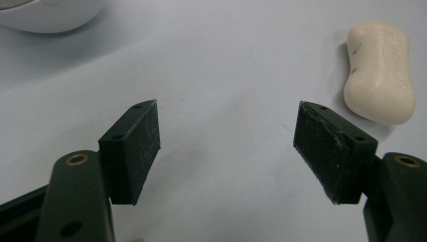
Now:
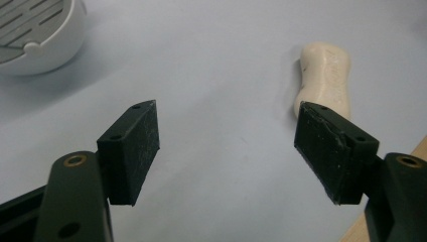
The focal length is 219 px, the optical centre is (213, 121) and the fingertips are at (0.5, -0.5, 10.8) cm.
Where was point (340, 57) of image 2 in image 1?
[399, 38]
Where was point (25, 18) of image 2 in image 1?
out of view
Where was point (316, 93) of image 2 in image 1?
[375, 75]
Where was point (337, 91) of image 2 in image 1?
[400, 74]
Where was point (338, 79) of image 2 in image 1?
[400, 61]
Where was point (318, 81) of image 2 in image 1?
[376, 63]
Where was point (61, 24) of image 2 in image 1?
out of view
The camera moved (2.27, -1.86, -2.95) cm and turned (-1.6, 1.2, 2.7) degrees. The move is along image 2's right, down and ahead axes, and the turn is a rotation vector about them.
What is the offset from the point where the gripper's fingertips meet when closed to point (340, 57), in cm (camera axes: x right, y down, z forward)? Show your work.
Match in image 1: (399, 38)
Lens distortion: small
With the camera's turn undone = (399, 38) rotated by (1.6, -1.2, -2.7) degrees = (389, 24)
Disparity in x = 389 − 340 = 49 px
Pixels from centre = 389 − 213 = 176 px
Depth = (focal length × move right − pixels from centre × move ahead) / disparity = (219 × 2.27 − 176 × (-2.95)) / 49 = (497.13 − (-519.2)) / 49 = 1016.33 / 49 = 20.7 cm
Right of the camera = (x − centre x) × depth / focal length = (340 − 213) × 20.7 / 219 = 12.0 cm
Down from the camera = (y − centre y) × depth / focal length = (57 − 121) × 20.7 / 219 = -6.0 cm
From the fingertips = (right, down, depth) − fingertips = (12.0, -6.0, 20.7) − (0.5, -0.5, 10.8) = (11.5, -5.5, 9.9) cm
Between the fingers? no
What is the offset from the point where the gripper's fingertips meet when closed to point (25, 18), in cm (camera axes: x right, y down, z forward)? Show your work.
Match in image 1: out of view, so can't triangulate
Depth by eye ≈ 15.8 cm
Right of the camera ≈ -13.7 cm
Down from the camera ≈ -7.5 cm
From the fingertips = (right, down, depth) − fingertips = (-13.7, -7.5, 15.8) − (0.5, -0.5, 10.8) = (-14.2, -7.0, 5.0) cm
Between the fingers? no
